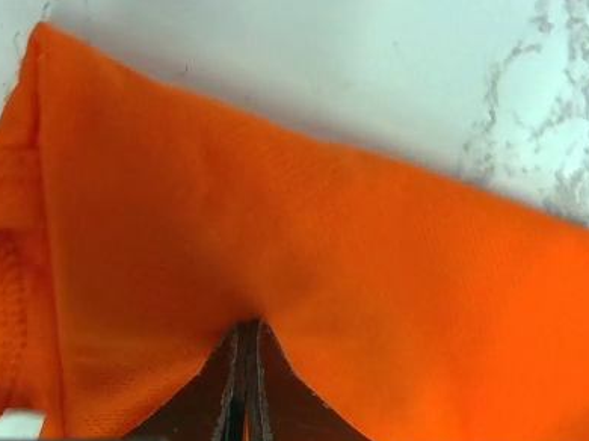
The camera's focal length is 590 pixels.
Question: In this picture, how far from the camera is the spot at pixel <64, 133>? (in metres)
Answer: 0.120 m.

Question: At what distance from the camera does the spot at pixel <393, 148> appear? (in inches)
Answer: 6.0 in.

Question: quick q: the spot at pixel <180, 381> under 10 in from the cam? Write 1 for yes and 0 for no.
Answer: 1

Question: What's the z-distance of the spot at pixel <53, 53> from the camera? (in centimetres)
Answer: 11.5 cm.

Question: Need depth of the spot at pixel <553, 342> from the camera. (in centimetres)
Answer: 18.7 cm.

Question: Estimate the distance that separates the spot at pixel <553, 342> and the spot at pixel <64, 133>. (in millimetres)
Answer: 155 mm.

